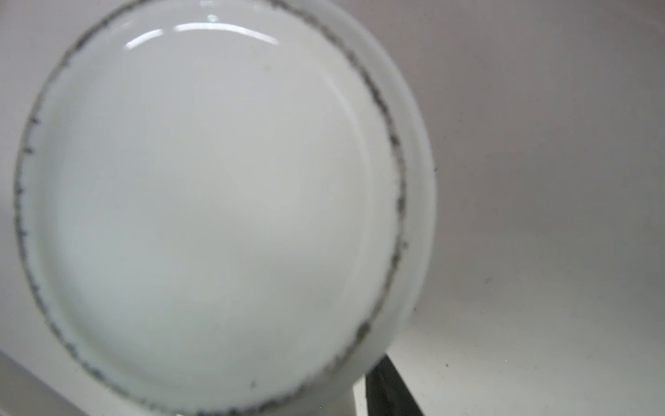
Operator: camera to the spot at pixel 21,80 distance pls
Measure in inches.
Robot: It's roughly 5.3 in from the lens.
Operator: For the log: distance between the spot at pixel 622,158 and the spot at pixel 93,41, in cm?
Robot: Looks like 17.2 cm.
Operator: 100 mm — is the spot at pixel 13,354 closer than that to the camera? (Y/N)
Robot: N
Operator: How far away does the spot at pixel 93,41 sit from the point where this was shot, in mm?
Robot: Roughly 51 mm.
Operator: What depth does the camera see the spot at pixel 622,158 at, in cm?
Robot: Around 12.7 cm.
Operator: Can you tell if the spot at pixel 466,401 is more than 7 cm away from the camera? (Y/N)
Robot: Y
